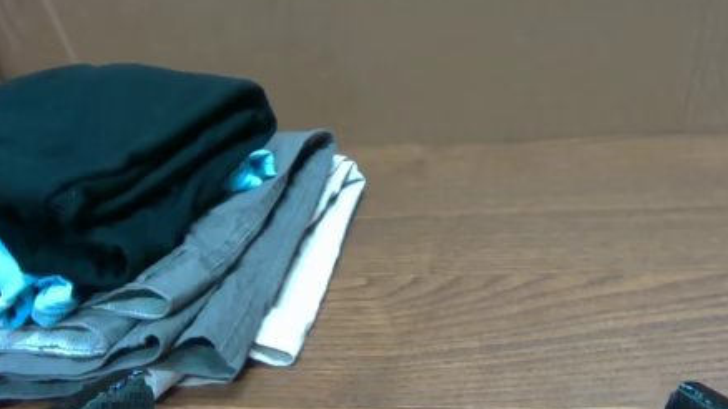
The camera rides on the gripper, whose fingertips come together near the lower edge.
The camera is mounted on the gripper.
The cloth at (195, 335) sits 232mm from the gripper's fingertips.
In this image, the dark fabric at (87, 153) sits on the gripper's left.
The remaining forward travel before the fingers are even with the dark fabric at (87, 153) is 229mm.
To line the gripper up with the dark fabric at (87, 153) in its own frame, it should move 193mm left and 37mm down.
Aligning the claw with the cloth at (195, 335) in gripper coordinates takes 118mm left and 117mm down.
